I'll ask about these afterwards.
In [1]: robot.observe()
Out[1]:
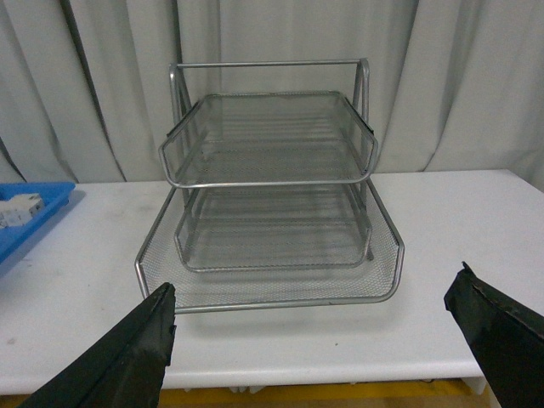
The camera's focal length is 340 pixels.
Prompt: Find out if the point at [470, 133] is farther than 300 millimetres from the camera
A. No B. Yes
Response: B

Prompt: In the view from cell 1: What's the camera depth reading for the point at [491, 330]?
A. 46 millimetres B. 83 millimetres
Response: B

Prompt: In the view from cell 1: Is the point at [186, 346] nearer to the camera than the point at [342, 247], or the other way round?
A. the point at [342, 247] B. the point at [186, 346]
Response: B

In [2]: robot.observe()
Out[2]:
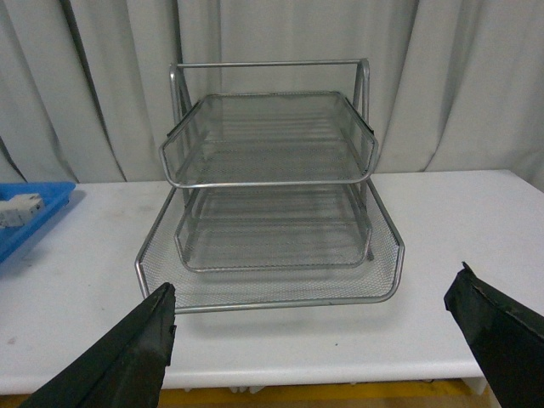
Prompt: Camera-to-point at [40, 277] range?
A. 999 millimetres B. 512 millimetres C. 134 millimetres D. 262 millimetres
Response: B

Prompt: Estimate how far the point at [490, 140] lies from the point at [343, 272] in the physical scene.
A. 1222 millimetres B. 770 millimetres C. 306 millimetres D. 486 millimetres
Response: D

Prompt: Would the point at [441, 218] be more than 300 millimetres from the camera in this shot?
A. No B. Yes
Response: B

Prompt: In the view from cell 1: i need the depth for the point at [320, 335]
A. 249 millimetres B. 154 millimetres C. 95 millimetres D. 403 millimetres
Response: D

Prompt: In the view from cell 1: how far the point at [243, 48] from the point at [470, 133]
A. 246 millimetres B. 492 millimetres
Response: B

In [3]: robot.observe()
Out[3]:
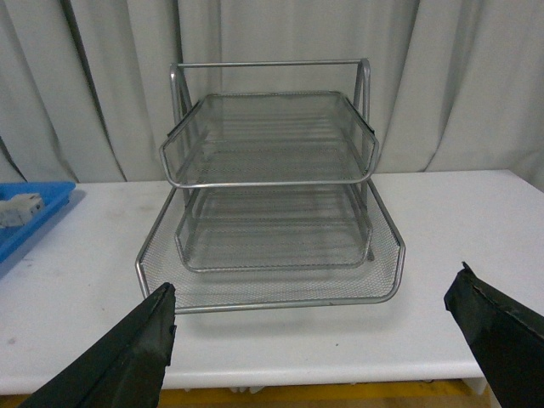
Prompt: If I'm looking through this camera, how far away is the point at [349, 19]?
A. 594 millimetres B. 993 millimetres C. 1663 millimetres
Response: A

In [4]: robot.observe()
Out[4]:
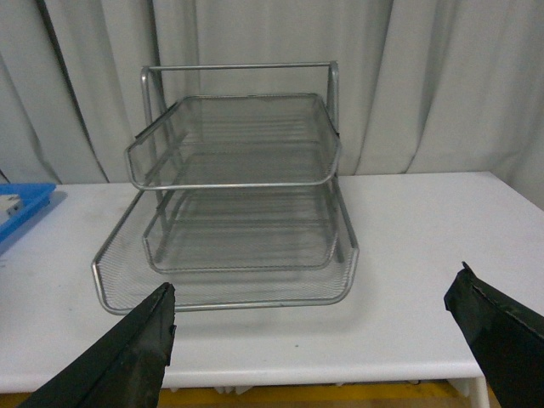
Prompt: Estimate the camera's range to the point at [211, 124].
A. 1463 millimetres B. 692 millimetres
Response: B

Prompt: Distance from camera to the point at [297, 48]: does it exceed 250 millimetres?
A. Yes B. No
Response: A

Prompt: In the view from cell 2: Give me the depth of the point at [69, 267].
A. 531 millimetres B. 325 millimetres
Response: A

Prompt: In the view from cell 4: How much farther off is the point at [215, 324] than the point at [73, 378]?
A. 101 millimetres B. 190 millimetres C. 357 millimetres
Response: C

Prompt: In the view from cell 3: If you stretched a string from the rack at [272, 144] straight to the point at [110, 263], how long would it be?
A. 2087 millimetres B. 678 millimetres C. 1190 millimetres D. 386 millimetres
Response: D

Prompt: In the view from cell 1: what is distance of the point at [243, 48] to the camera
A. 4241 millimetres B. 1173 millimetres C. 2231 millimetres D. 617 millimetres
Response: D

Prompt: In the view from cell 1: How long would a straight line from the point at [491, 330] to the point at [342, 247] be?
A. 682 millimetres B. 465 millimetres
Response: B

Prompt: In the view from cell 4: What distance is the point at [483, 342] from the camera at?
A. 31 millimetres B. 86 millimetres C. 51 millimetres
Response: B

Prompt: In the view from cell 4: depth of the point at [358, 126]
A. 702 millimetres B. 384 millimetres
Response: A

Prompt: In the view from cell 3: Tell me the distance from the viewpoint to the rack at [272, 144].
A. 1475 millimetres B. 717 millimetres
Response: B

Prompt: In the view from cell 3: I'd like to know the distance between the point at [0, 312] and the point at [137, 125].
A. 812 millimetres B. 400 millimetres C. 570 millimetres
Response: B

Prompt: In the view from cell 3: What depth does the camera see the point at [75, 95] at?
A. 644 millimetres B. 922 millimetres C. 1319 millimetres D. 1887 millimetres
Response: A

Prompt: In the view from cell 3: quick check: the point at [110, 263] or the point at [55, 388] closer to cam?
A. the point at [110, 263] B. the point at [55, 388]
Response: B

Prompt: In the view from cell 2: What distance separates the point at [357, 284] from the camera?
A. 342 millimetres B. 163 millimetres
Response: A

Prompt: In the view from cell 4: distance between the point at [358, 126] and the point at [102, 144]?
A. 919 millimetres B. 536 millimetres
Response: B

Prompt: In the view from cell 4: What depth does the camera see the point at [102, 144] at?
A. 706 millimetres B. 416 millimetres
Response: A

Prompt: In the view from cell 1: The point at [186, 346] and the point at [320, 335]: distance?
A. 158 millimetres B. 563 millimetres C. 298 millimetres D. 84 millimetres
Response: A

